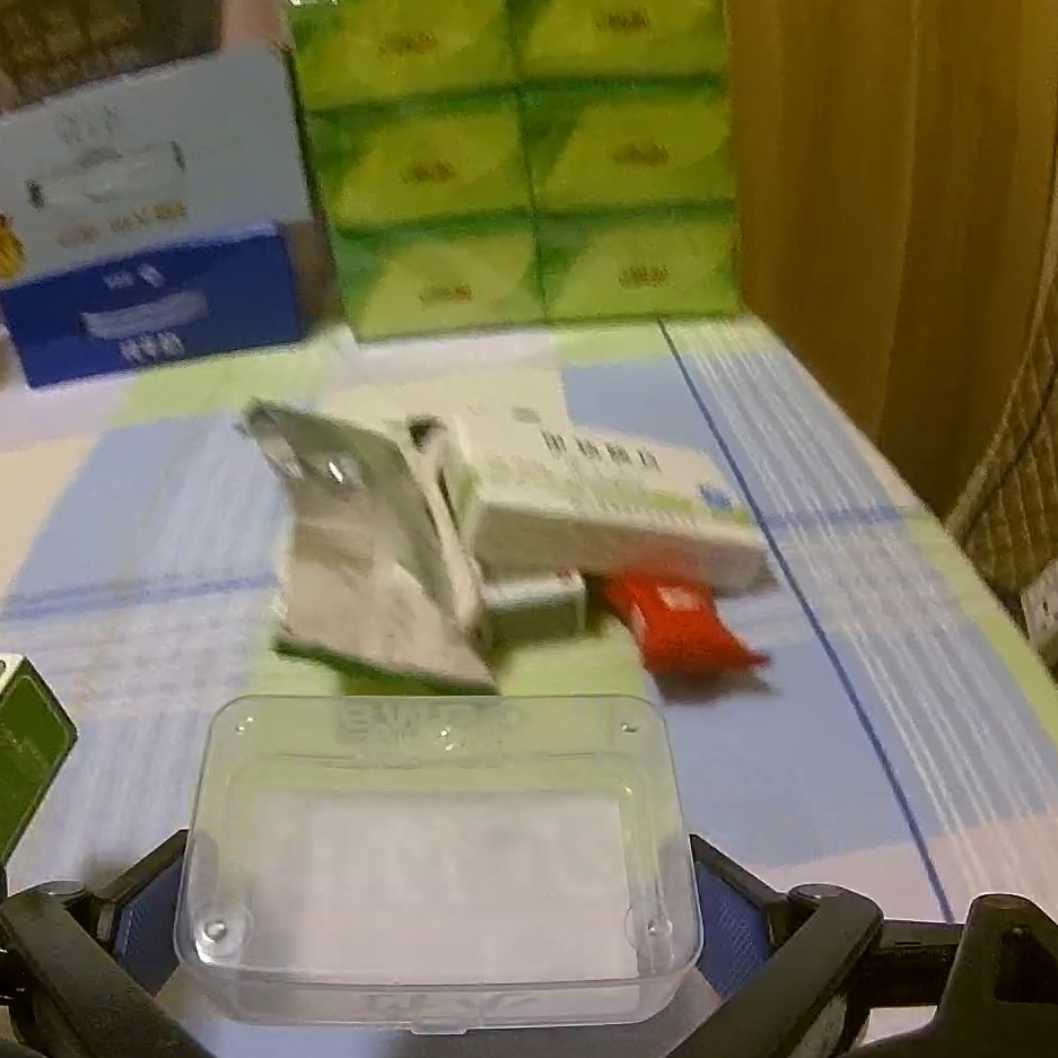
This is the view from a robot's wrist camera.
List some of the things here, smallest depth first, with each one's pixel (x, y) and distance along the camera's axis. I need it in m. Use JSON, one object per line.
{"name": "red packet", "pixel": [678, 628], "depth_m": 0.284}
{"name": "small white box", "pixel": [522, 495], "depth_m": 0.295}
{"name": "green tissue pack", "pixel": [627, 145], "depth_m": 0.446}
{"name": "green tissue pack", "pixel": [391, 165], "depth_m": 0.465}
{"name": "green tissue pack", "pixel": [680, 261], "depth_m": 0.495}
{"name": "green tissue pack", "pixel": [460, 276], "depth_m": 0.514}

